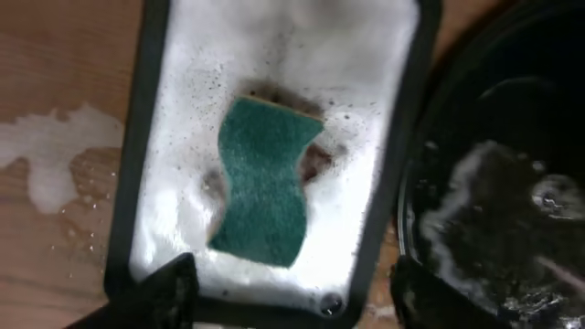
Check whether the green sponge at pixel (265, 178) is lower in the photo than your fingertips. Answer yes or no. no
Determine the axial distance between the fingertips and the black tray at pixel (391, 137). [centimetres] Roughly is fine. 15 cm
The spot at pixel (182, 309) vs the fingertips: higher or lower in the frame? lower
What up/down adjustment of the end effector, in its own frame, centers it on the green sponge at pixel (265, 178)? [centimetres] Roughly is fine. down: 3 cm
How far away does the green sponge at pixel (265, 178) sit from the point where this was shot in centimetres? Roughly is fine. 21 cm
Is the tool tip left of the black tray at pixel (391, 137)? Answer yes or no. yes
